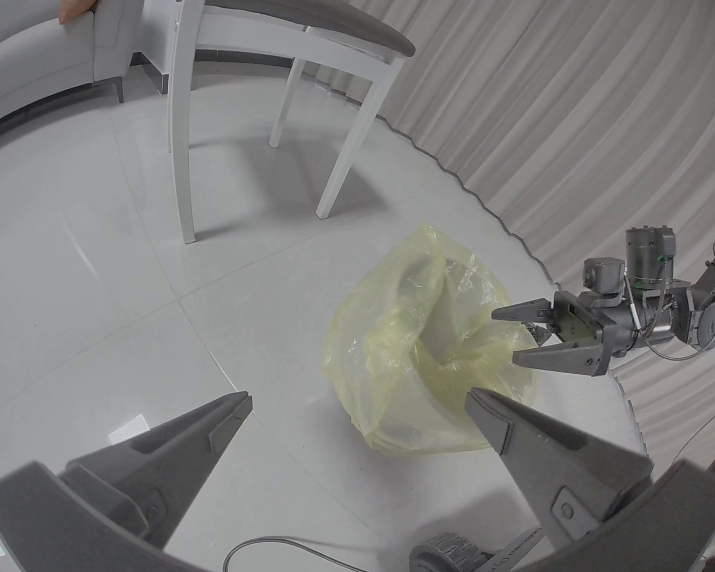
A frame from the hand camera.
How far away from the viewer does the spot at (521, 252) sit? [m] 1.213 m
How far away from the viewer does the spot at (145, 390) sit? [m] 0.252 m
How far away from the viewer does the spot at (332, 284) sit? [m] 0.512 m
How far away from the viewer does the spot at (224, 243) sit? [m] 0.442 m
How far away from the viewer does the spot at (187, 177) sit? [m] 0.305 m
